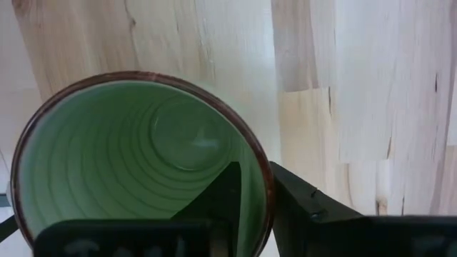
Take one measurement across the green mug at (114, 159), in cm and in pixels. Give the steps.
Real size ~ 8.5 cm
Edges: (14, 154), (269, 168)
Size in the image = sqrt((269 - 14)**2 + (168 - 154)**2) = 255 px
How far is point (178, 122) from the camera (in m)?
0.170
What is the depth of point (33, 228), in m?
0.082
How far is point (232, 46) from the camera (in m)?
0.165
